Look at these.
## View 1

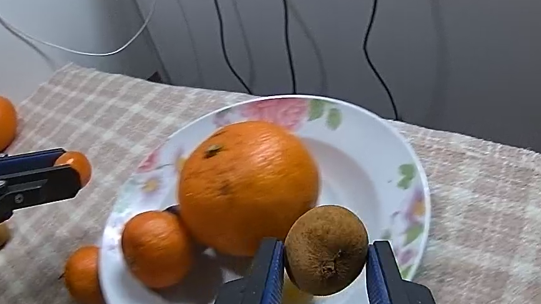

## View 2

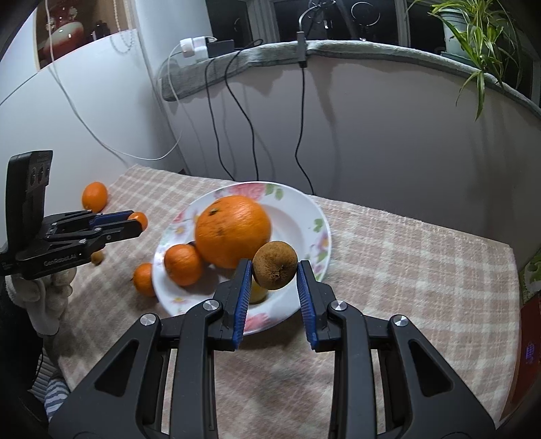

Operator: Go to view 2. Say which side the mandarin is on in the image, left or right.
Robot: left
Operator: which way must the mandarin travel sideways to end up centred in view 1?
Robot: right
